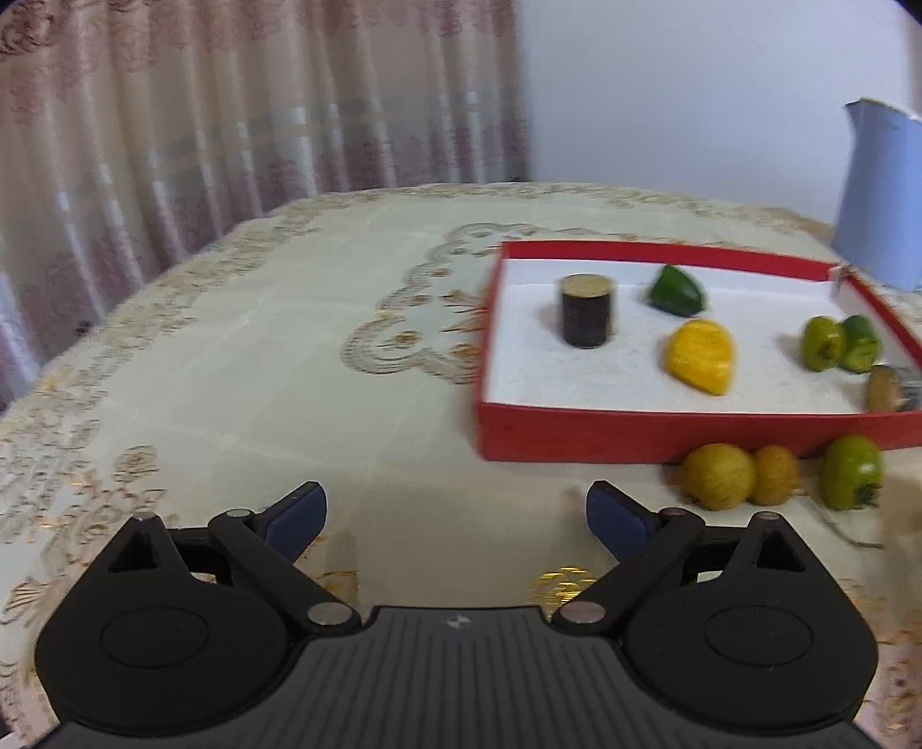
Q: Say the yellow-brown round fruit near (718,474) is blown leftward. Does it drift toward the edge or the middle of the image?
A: The middle.
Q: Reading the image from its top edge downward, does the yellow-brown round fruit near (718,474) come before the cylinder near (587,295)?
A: No.
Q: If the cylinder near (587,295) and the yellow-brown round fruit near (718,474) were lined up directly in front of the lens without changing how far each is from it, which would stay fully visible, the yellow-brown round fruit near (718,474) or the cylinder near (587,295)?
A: The yellow-brown round fruit.
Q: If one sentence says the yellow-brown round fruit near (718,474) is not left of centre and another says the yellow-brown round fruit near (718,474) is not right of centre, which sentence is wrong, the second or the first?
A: The second.
